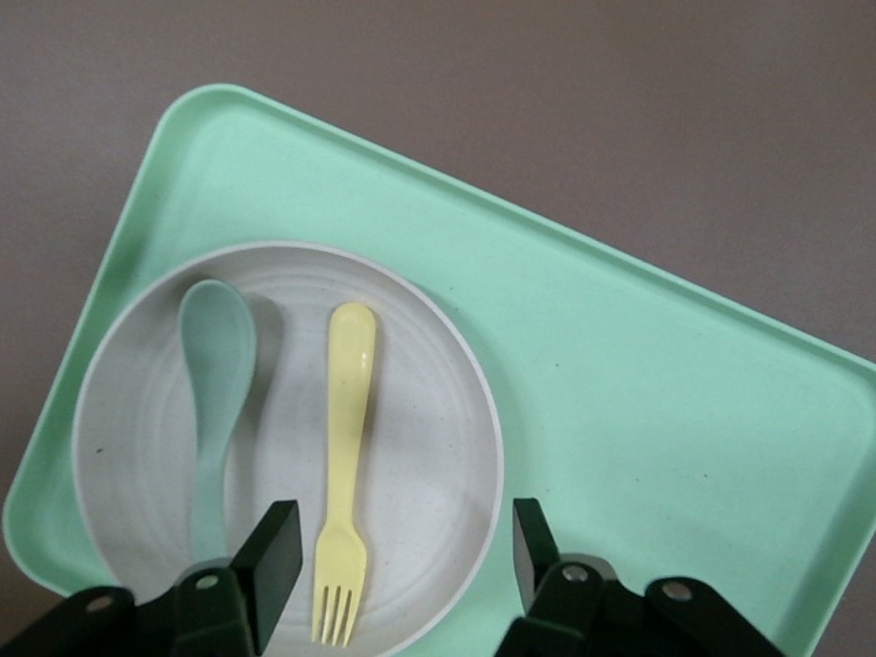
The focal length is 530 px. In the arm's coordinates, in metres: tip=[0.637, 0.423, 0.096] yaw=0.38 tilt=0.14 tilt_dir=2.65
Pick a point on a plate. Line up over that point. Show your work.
Plate: pixel (430, 464)
Spot straight below the gripper: (434, 454)
Offset right in the picture ≈ -0.001 m
Offset up in the picture ≈ -0.006 m
Picture right, in the arm's axes = (cos(yaw), sin(yaw)) = (cos(0.38), sin(0.38)) = (0.929, 0.371)
Picture up, in the arm's axes = (-sin(yaw), cos(yaw)) = (-0.371, 0.929)
Move = offset right × picture right + offset up × picture up = -0.001 × (0.929, 0.371) + (-0.006) × (-0.371, 0.929) = (0.001, -0.006) m
Target = tip + move = (0.637, 0.423) + (0.001, -0.006) = (0.638, 0.417) m
Length of the move = √(0.001² + (-0.006)²) = 0.006 m
Lined up before the move (within 0.02 m)? 0.006 < 0.02, so yes
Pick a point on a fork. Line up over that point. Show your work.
Fork: pixel (342, 555)
Spot straight below the gripper: (434, 454)
Offset right in the picture ≈ -0.044 m
Offset up in the picture ≈ -0.048 m
Picture right, in the arm's axes = (cos(yaw), sin(yaw)) = (cos(0.38), sin(0.38)) = (0.929, 0.371)
Picture up, in the arm's axes = (-sin(yaw), cos(yaw)) = (-0.371, 0.929)
Move = offset right × picture right + offset up × picture up = -0.044 × (0.929, 0.371) + (-0.048) × (-0.371, 0.929) = (-0.023, -0.061) m
Target = tip + move = (0.637, 0.423) + (-0.023, -0.061) = (0.614, 0.362) m
Length of the move = √((-0.023)² + (-0.061)²) = 0.065 m
Lined up before the move (within 0.02 m)? 0.065 ≥ 0.02, so no
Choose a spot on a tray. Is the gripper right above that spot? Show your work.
Tray: pixel (689, 437)
Spot straight below the gripper: (434, 454)
Offset right in the picture ≈ 0.120 m
Offset up in the picture ≈ 0.007 m
Picture right, in the arm's axes = (cos(yaw), sin(yaw)) = (cos(0.38), sin(0.38)) = (0.929, 0.371)
Picture up, in the arm's axes = (-sin(yaw), cos(yaw)) = (-0.371, 0.929)
Move = offset right × picture right + offset up × picture up = 0.120 × (0.929, 0.371) + 0.007 × (-0.371, 0.929) = (0.109, 0.051) m
Target = tip + move = (0.637, 0.423) + (0.109, 0.051) = (0.746, 0.474) m
Length of the move = √(0.109² + 0.051²) = 0.120 m
Lined up (within 0.02 m)? 0.120 ≥ 0.02, so no
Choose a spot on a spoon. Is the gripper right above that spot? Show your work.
Spoon: pixel (216, 325)
Spot straight below the gripper: (434, 454)
Offset right in the picture ≈ -0.096 m
Offset up in the picture ≈ 0.062 m
Picture right, in the arm's axes = (cos(yaw), sin(yaw)) = (cos(0.38), sin(0.38)) = (0.929, 0.371)
Picture up, in the arm's axes = (-sin(yaw), cos(yaw)) = (-0.371, 0.929)
Move = offset right × picture right + offset up × picture up = -0.096 × (0.929, 0.371) + 0.062 × (-0.371, 0.929) = (-0.112, 0.022) m
Target = tip + move = (0.637, 0.423) + (-0.112, 0.022) = (0.525, 0.445) m
Length of the move = √((-0.112)² + 0.022²) = 0.114 m
Lined up (within 0.02 m)? 0.114 ≥ 0.02, so no
